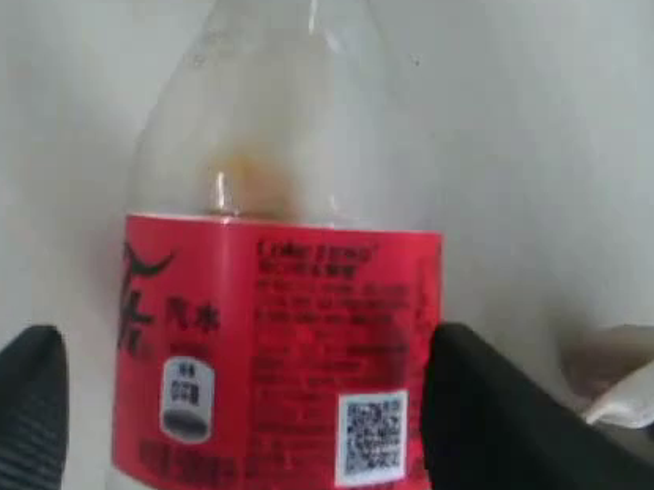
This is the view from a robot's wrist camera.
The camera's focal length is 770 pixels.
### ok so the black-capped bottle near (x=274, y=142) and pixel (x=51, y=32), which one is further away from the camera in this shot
pixel (x=51, y=32)

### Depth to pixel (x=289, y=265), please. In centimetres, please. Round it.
13 centimetres

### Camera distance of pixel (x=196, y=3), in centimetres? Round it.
18 centimetres

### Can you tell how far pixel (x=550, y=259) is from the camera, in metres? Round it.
0.21 metres

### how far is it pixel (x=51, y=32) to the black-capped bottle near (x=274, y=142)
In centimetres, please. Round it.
7 centimetres

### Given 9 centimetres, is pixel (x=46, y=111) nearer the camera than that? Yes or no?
no

